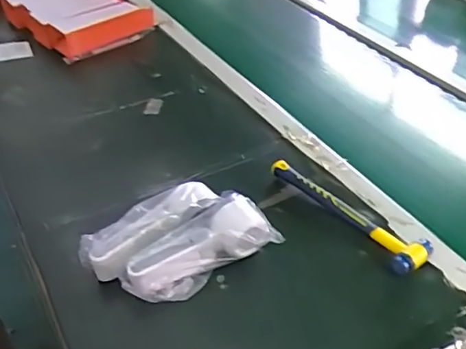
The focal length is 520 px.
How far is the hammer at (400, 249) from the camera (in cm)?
68.3
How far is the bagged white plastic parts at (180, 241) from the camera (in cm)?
62.1
